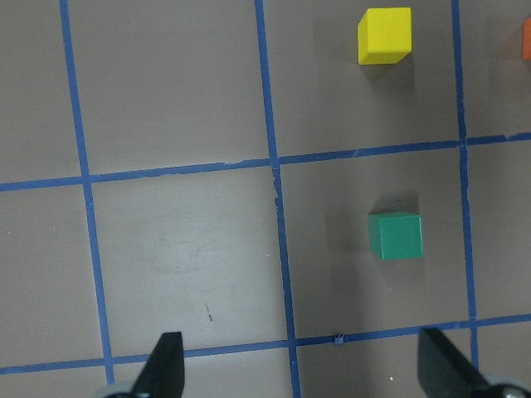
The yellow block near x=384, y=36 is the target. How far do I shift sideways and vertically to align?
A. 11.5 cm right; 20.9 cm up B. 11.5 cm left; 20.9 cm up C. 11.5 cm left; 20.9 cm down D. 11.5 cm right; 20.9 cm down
A
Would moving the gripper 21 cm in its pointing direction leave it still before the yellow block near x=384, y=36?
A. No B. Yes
B
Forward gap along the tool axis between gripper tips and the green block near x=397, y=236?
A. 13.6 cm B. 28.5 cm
B
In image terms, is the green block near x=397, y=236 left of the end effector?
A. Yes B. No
B
